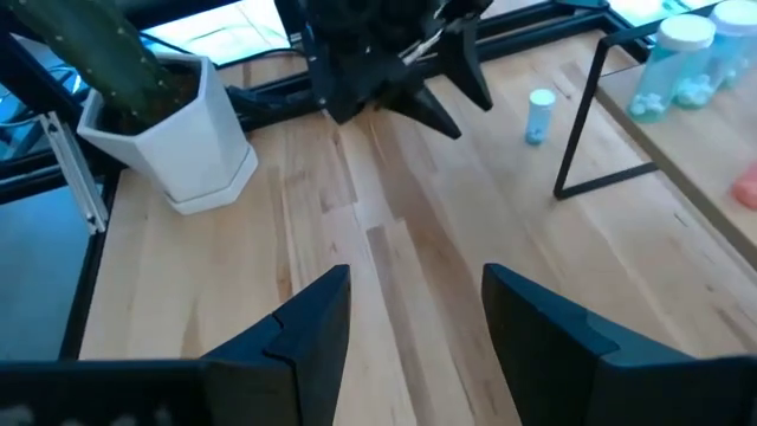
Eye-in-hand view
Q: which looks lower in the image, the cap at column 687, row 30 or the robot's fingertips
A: In the image, the robot's fingertips appear lower than the cap at column 687, row 30.
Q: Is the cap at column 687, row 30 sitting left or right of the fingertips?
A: The lateral correction needed for the cap at column 687, row 30 is to the right.
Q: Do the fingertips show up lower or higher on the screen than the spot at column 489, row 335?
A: The fingertips are higher in the image.
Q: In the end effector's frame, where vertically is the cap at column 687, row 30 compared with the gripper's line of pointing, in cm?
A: The end-effector-frame vertical offset from the gripper line to the cap at column 687, row 30 comes out to 7.7 centimetres up.
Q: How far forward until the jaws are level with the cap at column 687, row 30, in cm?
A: Along the gripper's pointing direction, the cap at column 687, row 30 lies ahead of the fingertips by 14.1 centimetres.
